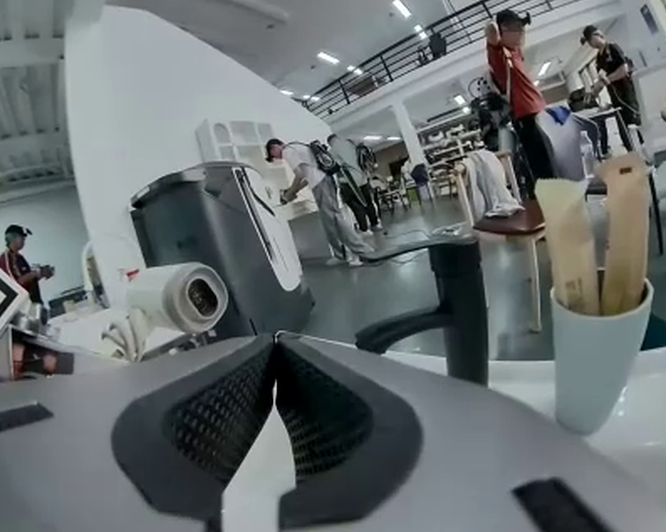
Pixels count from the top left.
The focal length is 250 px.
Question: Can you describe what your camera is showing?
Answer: My gripper is in front of a white counter with a black faucet and a cup holding flat tan items, while several people stand in a large white room behind it.

Question: In this image, which is closer: the surface at (x=230, y=245) or the surface at (x=296, y=83)?
Answer: surface at (x=230, y=245)

Question: If I'm looking through this camera, how far away is the hair dryer @ (x=175, y=301) in m?
Answer: 0.22

Question: In this picture, how far from the camera is the surface at (x=163, y=138) in m?
Answer: 1.82

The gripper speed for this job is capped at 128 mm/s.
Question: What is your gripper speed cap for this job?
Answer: My gripper speed is capped at 128 mm/s.

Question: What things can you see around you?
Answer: Faucet, hair dryer, cup, chair, dark bin-like container, people, railing.

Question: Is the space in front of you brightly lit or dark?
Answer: It is brightly lit, with lights on the ceiling.

Question: How far back from the lens is the surface at (x=275, y=22) in m?
Answer: 4.41

